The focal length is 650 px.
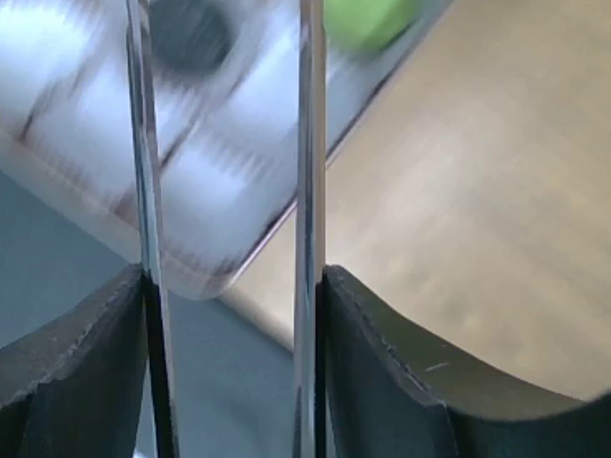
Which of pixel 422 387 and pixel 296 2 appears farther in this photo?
pixel 296 2

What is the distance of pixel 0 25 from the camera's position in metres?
0.303

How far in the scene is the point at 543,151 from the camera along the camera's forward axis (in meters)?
0.338

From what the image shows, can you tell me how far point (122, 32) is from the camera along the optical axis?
11.94 inches

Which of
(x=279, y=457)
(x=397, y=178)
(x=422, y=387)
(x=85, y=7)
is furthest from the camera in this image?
(x=279, y=457)

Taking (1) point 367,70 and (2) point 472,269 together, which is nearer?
(1) point 367,70

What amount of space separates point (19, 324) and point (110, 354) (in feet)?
1.037

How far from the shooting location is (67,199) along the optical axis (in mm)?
315

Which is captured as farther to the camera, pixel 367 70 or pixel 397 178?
pixel 397 178

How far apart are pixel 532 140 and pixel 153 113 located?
19.0 cm

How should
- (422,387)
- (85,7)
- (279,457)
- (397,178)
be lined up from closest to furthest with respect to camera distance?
(422,387)
(85,7)
(397,178)
(279,457)

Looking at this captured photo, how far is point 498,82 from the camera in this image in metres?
0.327

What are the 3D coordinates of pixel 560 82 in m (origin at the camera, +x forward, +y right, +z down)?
(0.327, 0.124, -0.072)

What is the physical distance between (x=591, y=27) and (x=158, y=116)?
213 millimetres

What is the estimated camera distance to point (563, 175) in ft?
1.123

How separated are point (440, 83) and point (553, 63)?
5.4cm

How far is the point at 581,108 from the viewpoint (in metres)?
0.331

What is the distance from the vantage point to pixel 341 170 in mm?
344

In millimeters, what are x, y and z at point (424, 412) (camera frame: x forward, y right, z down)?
(68, 12, 18)

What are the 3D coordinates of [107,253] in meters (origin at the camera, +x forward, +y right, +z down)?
(0.363, -0.113, 0.014)

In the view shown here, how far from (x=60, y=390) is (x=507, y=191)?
0.304 meters

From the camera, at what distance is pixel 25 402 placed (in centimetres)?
6.6

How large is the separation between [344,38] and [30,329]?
24.8 centimetres
